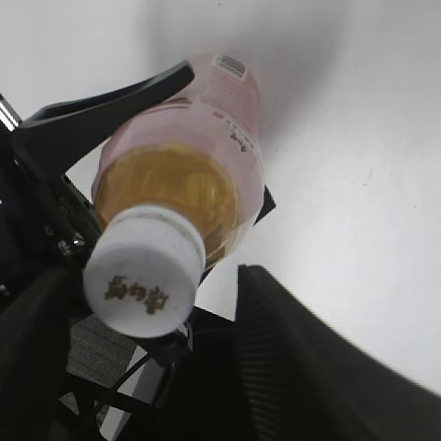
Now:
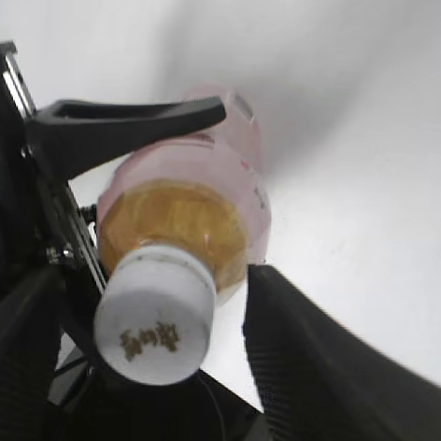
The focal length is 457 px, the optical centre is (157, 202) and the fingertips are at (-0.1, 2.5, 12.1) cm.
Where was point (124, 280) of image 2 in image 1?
[105, 242]
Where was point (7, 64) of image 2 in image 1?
out of view
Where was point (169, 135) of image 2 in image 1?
[145, 107]
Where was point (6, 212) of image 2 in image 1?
[14, 219]
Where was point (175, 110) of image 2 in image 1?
[148, 84]
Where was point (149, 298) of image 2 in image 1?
[128, 253]
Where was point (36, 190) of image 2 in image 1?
[33, 191]
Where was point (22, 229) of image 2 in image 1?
[32, 230]
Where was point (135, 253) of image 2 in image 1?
[117, 217]
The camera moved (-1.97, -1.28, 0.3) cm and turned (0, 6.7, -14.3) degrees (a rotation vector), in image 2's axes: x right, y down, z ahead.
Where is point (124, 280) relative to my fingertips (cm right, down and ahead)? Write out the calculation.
In image 1: (105, 242)
Lens distortion: small
Without the rotation = (105, 242) rotated by (0, -6.7, 14.3) degrees = (42, 222)
Disparity in x = 42 - 124 = -82 px
Pixels from centre = 42 - 157 = -115 px
Depth = (focal length * move right - pixels from centre * move ahead) / disparity = (457 * (-1.97) - (-115) * 0.3) / (-82) = (-900.29 - (-34.5)) / (-82) = -865.79 / (-82) = 10.6 cm
Right of the camera = (x - centre x) * depth / focal length = (124 - 157) * 10.6 / 457 = -0.8 cm
Down from the camera = (y - centre y) * depth / focal length = (280 - 202) * 10.6 / 457 = 1.8 cm
Offset = (right, down, depth) - fingertips = (-0.8, 1.8, 10.6) - (-0.1, 2.5, 12.1) = (-0.7, -0.7, -1.5) cm
Between the fingers? maybe
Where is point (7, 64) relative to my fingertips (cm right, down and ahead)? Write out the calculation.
In image 1: out of view, so can't triangulate
Depth ~ 16.7 cm
Right of the camera = (x - centre x) * depth / focal length = (7 - 157) * 16.7 / 457 = -5.5 cm
Down from the camera = (y - centre y) * depth / focal length = (64 - 202) * 16.7 / 457 = -5.0 cm
Offset = (right, down, depth) - fingertips = (-5.5, -5.0, 16.7) - (-0.1, 2.5, 12.1) = (-5.4, -7.5, 4.6) cm
Between the fingers? no
